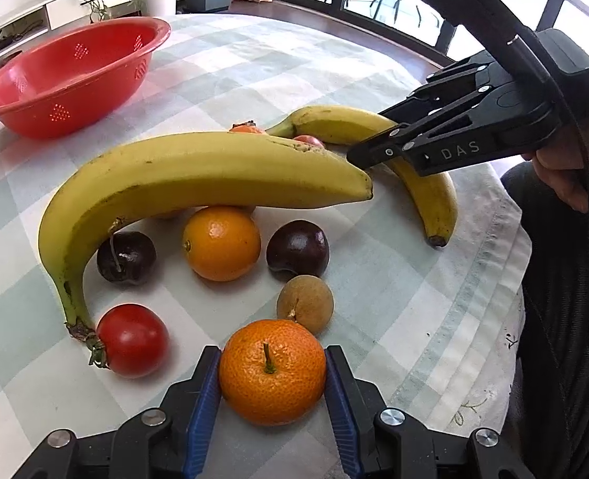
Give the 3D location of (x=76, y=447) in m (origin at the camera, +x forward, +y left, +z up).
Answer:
(0.054, 0.054, -0.050)

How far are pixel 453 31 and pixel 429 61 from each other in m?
0.301

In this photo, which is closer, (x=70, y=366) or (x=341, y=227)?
(x=70, y=366)

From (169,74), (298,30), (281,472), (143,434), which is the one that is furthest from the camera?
(298,30)

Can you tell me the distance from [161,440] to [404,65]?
6.820 feet

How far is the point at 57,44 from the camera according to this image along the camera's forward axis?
0.778 ft

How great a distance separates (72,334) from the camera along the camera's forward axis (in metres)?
0.125

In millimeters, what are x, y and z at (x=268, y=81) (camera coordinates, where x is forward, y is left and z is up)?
(291, 23, 156)

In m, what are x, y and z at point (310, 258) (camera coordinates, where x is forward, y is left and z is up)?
(0.154, -0.008, -0.009)

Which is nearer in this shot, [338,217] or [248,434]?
[248,434]

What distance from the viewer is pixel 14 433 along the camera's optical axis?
0.301 feet

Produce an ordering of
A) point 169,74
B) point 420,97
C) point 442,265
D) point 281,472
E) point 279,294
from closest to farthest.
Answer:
1. point 281,472
2. point 279,294
3. point 442,265
4. point 420,97
5. point 169,74

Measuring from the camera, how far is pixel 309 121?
0.220 m

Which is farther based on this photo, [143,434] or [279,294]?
[279,294]

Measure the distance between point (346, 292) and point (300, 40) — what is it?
0.368 metres

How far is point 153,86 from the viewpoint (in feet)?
0.884

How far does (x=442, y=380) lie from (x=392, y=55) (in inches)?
82.29

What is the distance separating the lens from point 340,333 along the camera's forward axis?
0.152 metres

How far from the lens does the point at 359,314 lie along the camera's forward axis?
0.160 m

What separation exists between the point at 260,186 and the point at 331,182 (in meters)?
0.033

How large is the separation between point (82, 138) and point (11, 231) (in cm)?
9.8

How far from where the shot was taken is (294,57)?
0.337 m

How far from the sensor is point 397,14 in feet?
6.147
